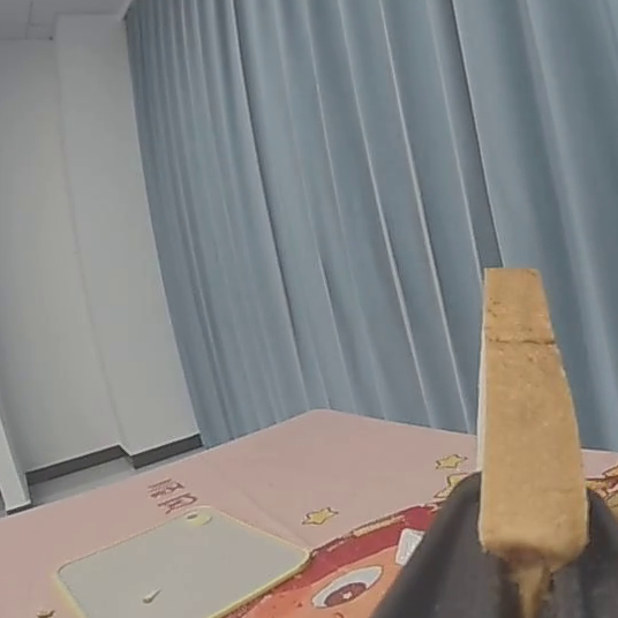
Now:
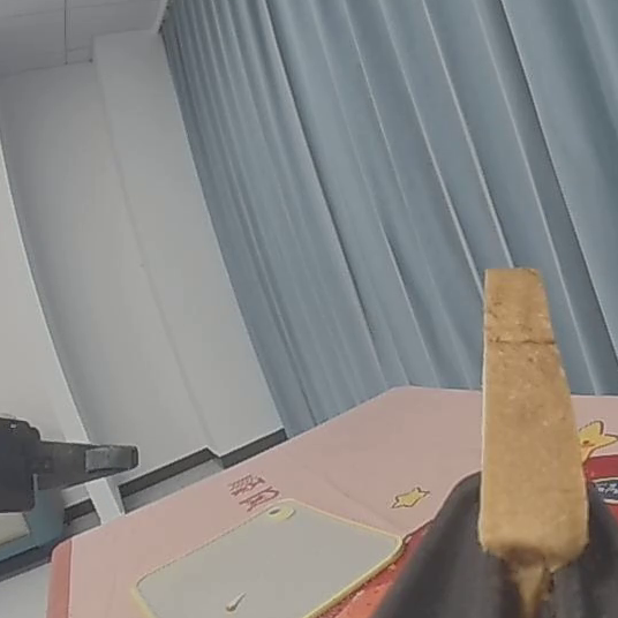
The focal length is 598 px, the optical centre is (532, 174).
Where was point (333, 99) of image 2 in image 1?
[288, 117]
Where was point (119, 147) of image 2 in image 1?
[68, 130]
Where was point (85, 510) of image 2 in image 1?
out of view
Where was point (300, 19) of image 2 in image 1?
[265, 33]
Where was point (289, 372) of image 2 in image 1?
[211, 381]
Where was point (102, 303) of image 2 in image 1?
[30, 286]
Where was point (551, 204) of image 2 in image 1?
[485, 249]
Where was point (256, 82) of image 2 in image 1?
[214, 87]
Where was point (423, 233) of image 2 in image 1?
[360, 260]
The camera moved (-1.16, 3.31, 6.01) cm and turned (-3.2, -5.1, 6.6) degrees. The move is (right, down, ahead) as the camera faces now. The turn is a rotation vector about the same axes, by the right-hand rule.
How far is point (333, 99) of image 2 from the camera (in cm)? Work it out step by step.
In image 1: (288, 117)
Lens distortion: too large to triangulate
Estimated depth ≈ 194.9 cm
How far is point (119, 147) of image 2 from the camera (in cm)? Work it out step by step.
In image 1: (68, 130)
Lens distortion: too large to triangulate
Estimated depth ≈ 339.6 cm
